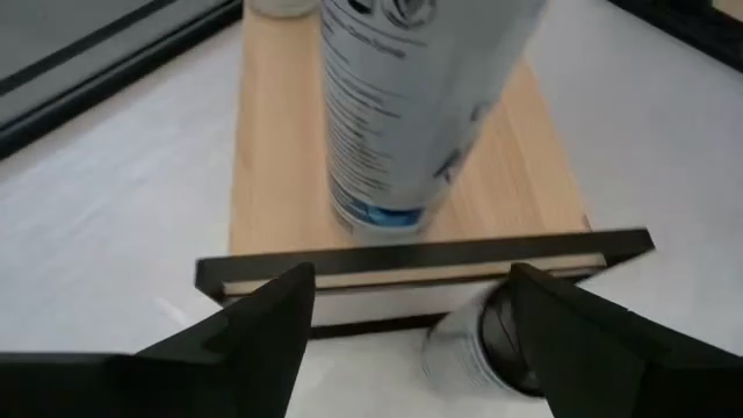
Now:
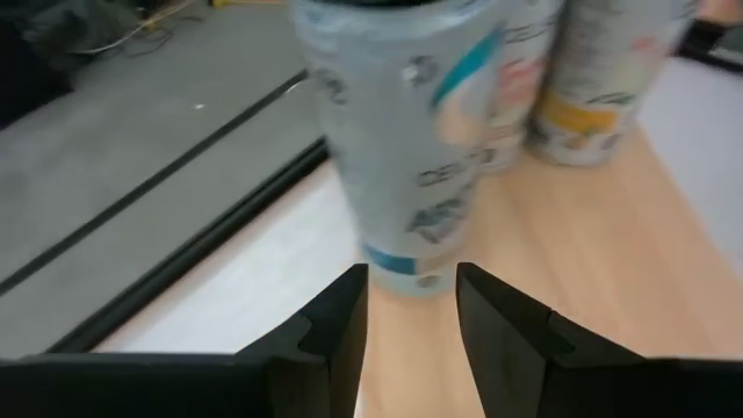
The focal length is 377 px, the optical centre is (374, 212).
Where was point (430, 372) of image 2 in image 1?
[296, 145]
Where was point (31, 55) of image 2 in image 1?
out of view
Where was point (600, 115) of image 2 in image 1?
out of view
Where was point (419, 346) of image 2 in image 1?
[289, 128]
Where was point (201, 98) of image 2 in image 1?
out of view
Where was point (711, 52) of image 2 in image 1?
out of view
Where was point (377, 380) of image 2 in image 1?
[250, 150]
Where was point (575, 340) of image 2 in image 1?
on the gripper
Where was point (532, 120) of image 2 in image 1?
out of view
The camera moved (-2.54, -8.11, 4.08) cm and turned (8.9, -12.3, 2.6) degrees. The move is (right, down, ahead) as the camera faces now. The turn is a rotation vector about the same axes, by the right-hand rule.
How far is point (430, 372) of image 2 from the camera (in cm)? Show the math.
Match in image 1: (296, 145)
Lens distortion: small
Corrected for the turn = (296, 145) rotated by (-8.9, 12.3, -2.6) degrees = (377, 207)
Shift in y = 207 − 372 = -165 px
Pixels from centre = 207 − 212 = -5 px
Depth = (focal length × move down − pixels from centre × move ahead) ÷ shift = (377 × (-8.11) − (-5) × 4.08) ÷ (-165) = (-3057.47 − (-20.4)) ÷ (-165) = -3037.07 ÷ (-165) = 18.4 cm
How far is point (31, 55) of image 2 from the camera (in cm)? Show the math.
Match in image 1: out of view, so can't triangulate
Depth by eye ≈ 203.5 cm
